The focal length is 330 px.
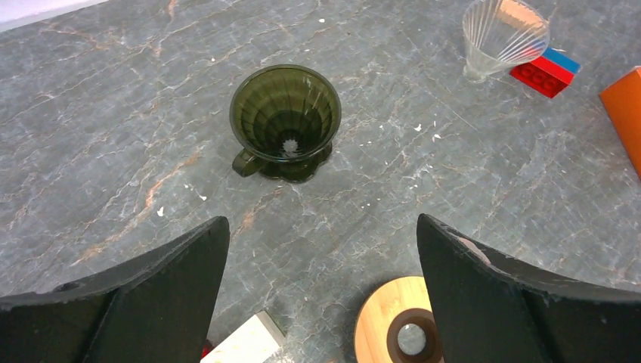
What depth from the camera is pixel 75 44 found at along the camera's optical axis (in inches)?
16.59

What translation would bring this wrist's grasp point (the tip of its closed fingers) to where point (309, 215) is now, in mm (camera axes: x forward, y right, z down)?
(214, -16, 17)

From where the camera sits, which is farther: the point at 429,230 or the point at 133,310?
the point at 429,230

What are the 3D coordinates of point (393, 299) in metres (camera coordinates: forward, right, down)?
(0.314, 0.065, 0.112)

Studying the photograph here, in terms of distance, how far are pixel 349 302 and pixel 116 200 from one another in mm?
278

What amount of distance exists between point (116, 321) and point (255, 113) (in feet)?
0.956

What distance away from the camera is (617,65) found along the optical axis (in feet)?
1.477

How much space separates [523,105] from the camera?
16.62 inches

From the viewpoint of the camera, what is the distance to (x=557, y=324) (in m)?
0.059

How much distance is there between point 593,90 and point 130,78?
0.606 m

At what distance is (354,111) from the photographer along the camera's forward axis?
1.337 feet

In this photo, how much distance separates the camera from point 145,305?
8.0 centimetres

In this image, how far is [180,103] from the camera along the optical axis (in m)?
0.400

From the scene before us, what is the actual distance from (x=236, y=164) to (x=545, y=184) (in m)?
0.356

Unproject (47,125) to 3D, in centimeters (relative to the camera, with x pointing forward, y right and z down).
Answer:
(38.3, -33.0, -6.8)

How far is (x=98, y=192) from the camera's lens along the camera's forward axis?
360 mm

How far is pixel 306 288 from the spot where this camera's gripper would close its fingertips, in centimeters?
21.0

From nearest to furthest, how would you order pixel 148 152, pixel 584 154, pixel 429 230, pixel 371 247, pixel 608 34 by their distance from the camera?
pixel 429 230 < pixel 371 247 < pixel 148 152 < pixel 584 154 < pixel 608 34

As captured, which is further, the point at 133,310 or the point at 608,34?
the point at 608,34

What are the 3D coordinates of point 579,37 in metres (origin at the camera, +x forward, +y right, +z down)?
(0.463, 0.363, -0.208)

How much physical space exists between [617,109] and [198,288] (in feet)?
1.729

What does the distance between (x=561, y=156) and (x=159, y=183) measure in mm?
480

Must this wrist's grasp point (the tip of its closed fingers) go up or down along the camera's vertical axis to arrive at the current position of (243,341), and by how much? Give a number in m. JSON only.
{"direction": "down", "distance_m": 0.104}

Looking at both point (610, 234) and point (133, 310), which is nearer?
point (133, 310)

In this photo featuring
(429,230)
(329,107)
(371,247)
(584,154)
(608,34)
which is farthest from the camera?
(608,34)

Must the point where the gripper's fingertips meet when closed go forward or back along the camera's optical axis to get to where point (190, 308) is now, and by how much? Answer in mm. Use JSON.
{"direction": "back", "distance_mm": 44}

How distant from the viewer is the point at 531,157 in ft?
1.307
